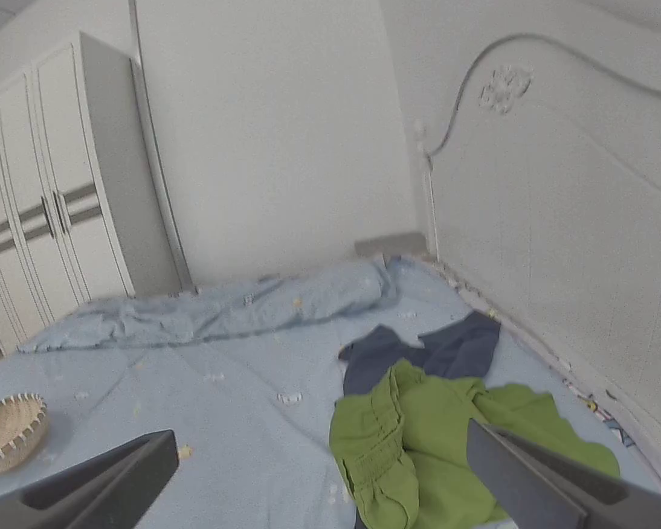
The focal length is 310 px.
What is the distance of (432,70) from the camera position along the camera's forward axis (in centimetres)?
96.7

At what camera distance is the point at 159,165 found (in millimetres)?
1795

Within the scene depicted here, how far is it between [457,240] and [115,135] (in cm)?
180.3

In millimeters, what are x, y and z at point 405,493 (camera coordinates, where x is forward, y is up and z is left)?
(282, -243, -83)

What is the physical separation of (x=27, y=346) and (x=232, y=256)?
4.173 feet

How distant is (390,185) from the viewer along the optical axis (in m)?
1.861

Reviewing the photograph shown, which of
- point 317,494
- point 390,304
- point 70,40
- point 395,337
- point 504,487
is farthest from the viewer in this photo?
point 70,40

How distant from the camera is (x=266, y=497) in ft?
1.215

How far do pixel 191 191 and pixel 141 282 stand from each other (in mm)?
665

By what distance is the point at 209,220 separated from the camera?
1.913 metres

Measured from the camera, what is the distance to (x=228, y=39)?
162.0cm

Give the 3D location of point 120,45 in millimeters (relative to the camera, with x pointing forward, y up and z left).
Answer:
(1560, 1470, 1361)

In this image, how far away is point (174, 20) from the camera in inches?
61.41

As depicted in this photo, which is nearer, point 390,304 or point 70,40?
point 390,304

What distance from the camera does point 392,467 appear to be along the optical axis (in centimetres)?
33.0

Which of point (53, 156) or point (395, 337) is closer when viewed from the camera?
point (395, 337)

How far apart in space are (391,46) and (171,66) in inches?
52.98

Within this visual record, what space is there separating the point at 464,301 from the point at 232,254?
4.953 feet

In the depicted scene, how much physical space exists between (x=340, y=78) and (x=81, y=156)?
1500mm

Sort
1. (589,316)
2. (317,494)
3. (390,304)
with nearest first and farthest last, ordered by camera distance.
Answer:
(317,494)
(589,316)
(390,304)

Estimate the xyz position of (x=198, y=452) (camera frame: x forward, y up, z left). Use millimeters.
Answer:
(468, -331, 231)

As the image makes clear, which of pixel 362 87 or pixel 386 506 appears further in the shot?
pixel 362 87

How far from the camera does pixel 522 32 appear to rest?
0.451 meters
